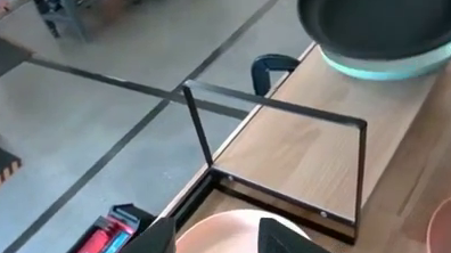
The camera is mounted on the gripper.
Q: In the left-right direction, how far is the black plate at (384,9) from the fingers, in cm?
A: 21.2 cm to the right
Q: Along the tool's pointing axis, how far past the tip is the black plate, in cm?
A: 35.9 cm
